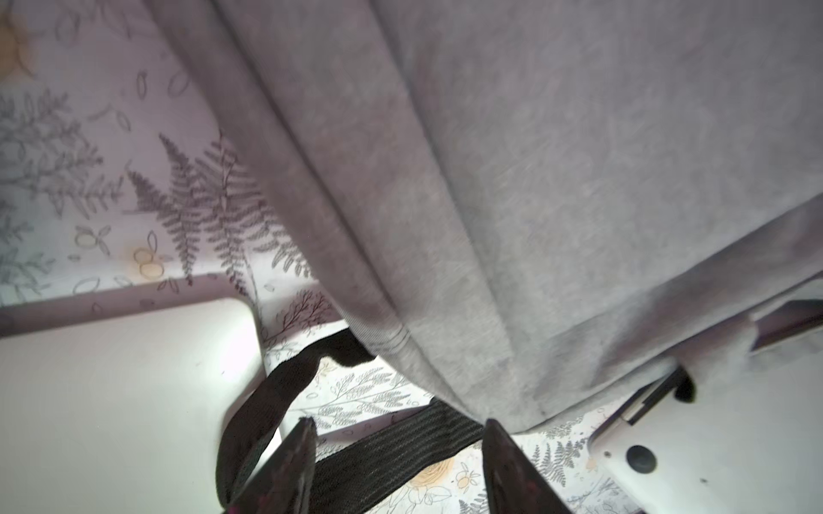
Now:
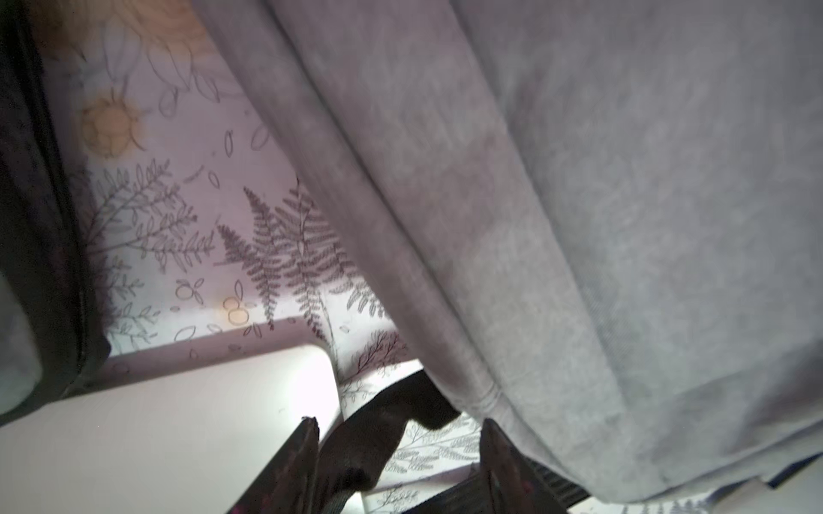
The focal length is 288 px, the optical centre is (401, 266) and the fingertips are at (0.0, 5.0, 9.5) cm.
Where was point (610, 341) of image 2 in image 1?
[498, 291]
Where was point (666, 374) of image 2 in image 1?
[539, 320]
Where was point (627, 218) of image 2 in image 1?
[504, 182]
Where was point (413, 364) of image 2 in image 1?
[338, 324]
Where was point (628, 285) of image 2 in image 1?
[507, 241]
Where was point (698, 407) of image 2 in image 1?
[566, 351]
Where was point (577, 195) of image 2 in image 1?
[465, 159]
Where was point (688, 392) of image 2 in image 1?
[558, 338]
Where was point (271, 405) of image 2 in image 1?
[189, 359]
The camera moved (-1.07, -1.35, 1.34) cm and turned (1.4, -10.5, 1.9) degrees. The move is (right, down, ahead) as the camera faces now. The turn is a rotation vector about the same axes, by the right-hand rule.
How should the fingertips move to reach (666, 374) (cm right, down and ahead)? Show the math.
Same point in image 1: (539, 320)
Lens distortion: small
Without the rotation = (539, 320) rotated by (-1.4, 10.5, -1.9) degrees = (614, 328)
Shift in x = 614 − 666 = -52 px
Pixels from centre = 614 − 401 = 213 px
Depth = (focal length × move right − pixels from centre × move ahead) / shift = (288 × (-1.07) − 213 × 1.34) / (-52) = (-308.16 − 285.42) / (-52) = -593.58 / (-52) = 11.4 cm
Right of the camera ≈ 10.5 cm
Down from the camera ≈ 4.0 cm
From the fingertips = (right, down, depth) − fingertips = (10.5, 4.0, 11.4) − (0.0, 5.0, 9.5) = (10.5, -1.0, 1.9) cm
Is that point where the fingertips would close? no
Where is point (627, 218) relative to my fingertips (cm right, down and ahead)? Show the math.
Same point in image 1: (504, 182)
Lens distortion: small
Without the rotation = (504, 182) rotated by (-1.4, 10.5, -1.9) degrees = (564, 178)
Shift in x = 564 − 627 = -63 px
Pixels from centre = 564 − 401 = 163 px
Depth = (focal length × move right − pixels from centre × move ahead) / shift = (288 × (-1.07) − 163 × 1.34) / (-63) = (-308.16 − 218.42) / (-63) = -526.58 / (-63) = 8.4 cm
Right of the camera = (x − centre x) × depth / focal length = (627 − 401) × 8.4 / 288 = 6.6 cm
Down from the camera = (y − centre y) × depth / focal length = (218 − 266) × 8.4 / 288 = -1.4 cm
From the fingertips = (right, down, depth) − fingertips = (6.6, -1.4, 8.4) − (0.0, 5.0, 9.5) = (6.6, -6.4, -1.1) cm
Is that point where the fingertips would close? no
